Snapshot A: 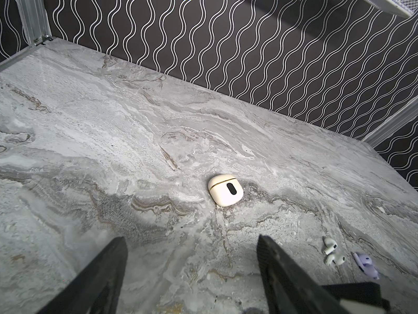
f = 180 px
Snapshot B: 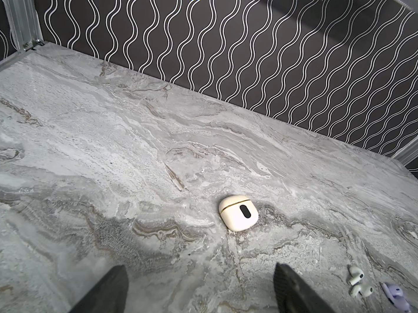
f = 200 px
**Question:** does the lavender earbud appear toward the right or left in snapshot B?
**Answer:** right

